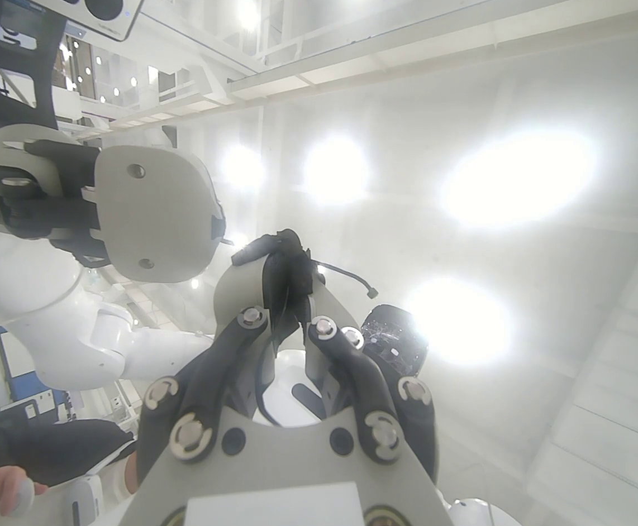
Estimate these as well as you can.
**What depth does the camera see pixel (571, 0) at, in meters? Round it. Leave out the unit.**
2.61

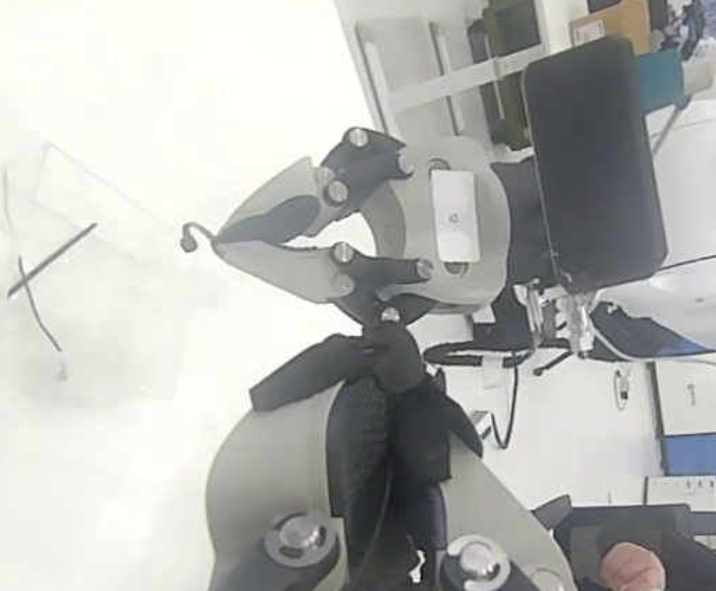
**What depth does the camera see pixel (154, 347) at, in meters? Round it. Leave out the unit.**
0.38

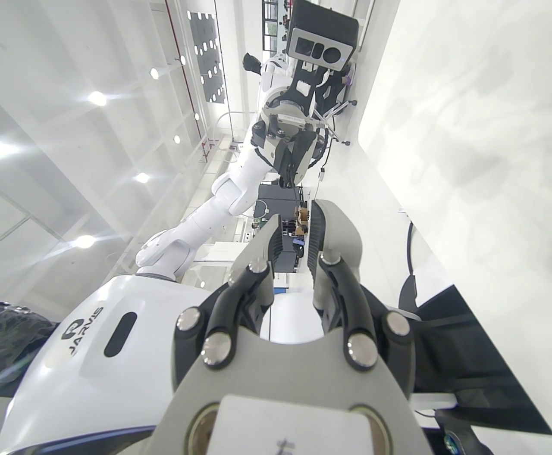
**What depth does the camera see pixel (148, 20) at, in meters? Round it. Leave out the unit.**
4.70

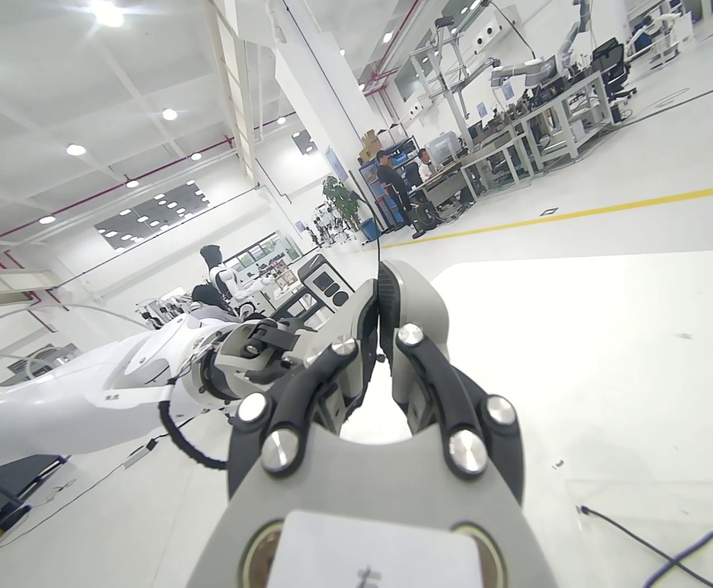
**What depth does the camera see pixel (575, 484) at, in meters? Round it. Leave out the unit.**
0.23

